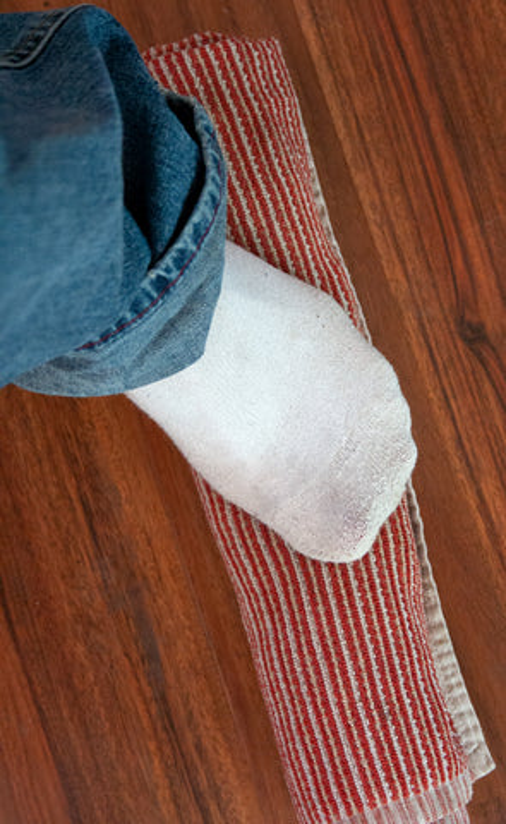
1. How far is the rolled denim cuff seen at (158, 297) from where the picture was taken? No need to be exact. Spell it out.
Forty-three centimetres.
2. Distance of the white sock seen at (292, 414) from the lens? No need to be exact. Spell it out.
Fifty-eight centimetres.
3. distance from camera to pixel (278, 21)? No need to be exact. Spell it out.
Sixty-eight centimetres.
4. Pixel (72, 593) — depth? No need to be exact. Spell it out.
Sixty-seven centimetres.
5. Tell me how far into the scene pixel (393, 127) sits, measured from the camera. No need to be exact. Spell it out.
Sixty-eight centimetres.
6. i need the depth for pixel (155, 690)
No need to be exact. Spell it out.
Sixty-seven centimetres.
7. Say how far the white sock seen at (292, 414) is from the rolled denim cuff seen at (158, 297). No need to be exact. Spell it out.
Seventeen centimetres.
